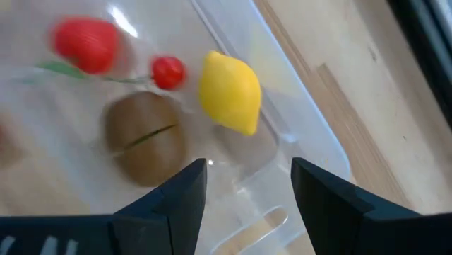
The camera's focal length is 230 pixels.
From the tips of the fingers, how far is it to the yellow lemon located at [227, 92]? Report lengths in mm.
58

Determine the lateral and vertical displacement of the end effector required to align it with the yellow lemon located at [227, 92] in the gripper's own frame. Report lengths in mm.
left 12, up 24

